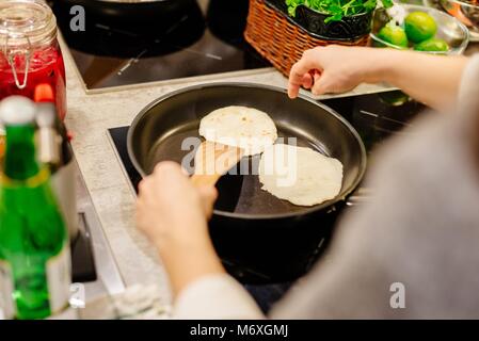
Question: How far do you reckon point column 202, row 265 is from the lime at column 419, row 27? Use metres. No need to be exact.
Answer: 0.7 m

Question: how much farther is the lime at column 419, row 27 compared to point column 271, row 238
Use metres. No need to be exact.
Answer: 0.4 m

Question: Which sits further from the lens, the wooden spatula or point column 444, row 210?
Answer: the wooden spatula

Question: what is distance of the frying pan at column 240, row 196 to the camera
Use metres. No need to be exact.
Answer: 1.3 m

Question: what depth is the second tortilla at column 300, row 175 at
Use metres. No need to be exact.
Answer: 1.3 m

